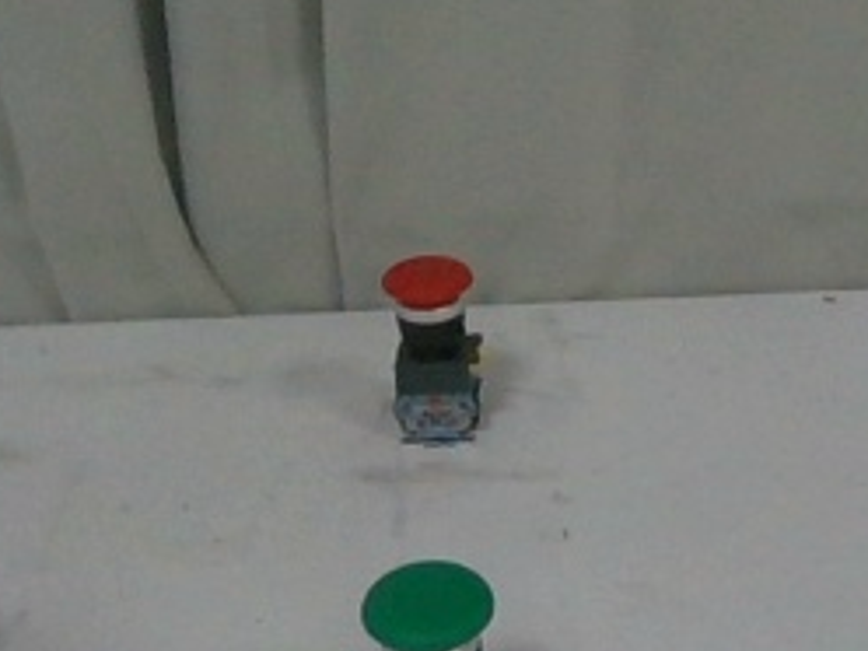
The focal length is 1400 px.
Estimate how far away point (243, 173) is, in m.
0.69
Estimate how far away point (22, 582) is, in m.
0.57
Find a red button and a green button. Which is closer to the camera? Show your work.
Red button: at (418, 285), depth ≈ 61.4 cm
Green button: at (428, 610), depth ≈ 41.9 cm
Depths: 41.9 < 61.4
Closer to the camera: green button
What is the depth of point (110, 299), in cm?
73.8
